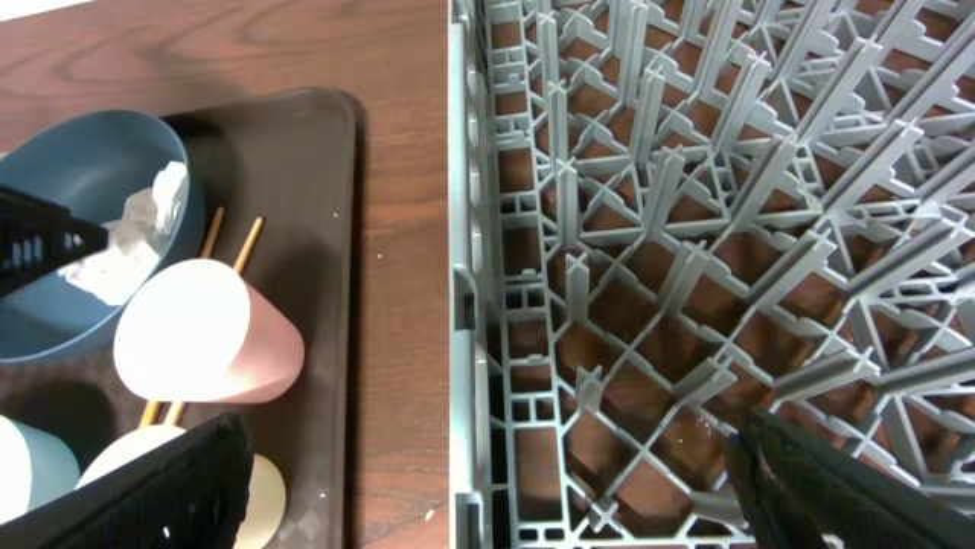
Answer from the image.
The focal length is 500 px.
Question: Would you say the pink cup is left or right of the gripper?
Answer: From what I can see, left.

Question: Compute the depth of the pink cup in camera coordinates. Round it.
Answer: Close to 25 cm.

